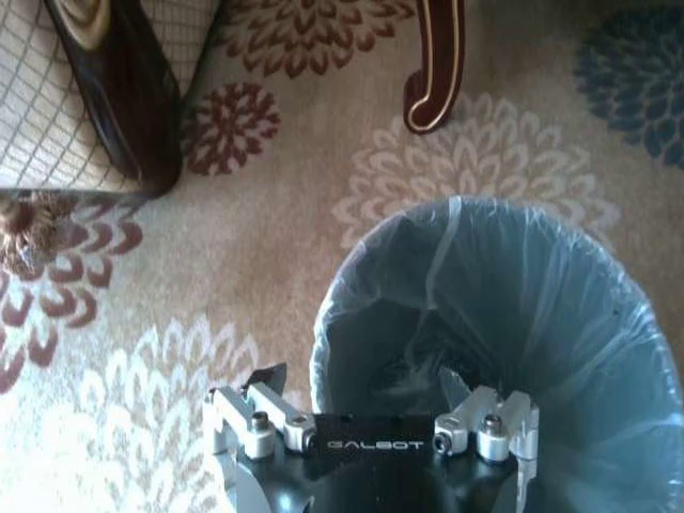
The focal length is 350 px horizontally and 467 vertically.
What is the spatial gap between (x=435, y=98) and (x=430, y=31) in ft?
0.337

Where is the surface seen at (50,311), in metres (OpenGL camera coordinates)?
(-0.518, -0.066, -0.598)

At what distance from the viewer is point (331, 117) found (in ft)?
2.441

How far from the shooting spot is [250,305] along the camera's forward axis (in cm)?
55.6

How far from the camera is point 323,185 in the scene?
0.649 metres

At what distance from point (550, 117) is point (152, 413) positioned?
80.3 cm

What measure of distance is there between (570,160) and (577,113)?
3.89 inches

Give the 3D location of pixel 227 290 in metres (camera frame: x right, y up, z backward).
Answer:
(-0.200, -0.036, -0.571)

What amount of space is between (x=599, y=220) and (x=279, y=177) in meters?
0.555

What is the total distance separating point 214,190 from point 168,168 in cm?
8.7

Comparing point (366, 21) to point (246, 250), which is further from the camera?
point (366, 21)

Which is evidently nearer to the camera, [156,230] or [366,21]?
[156,230]

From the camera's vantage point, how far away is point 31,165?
577mm

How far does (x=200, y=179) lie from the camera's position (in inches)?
27.56

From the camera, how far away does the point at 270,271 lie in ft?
1.892

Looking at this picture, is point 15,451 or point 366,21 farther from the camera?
point 366,21

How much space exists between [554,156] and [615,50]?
29.2cm

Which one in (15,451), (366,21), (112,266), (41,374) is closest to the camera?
(15,451)

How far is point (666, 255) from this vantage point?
1.728 ft

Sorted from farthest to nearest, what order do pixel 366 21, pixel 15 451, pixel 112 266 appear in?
pixel 366 21 > pixel 112 266 > pixel 15 451

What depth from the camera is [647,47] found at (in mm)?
743

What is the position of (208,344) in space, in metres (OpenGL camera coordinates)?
(-0.217, -0.097, -0.537)

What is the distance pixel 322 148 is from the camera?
0.697m
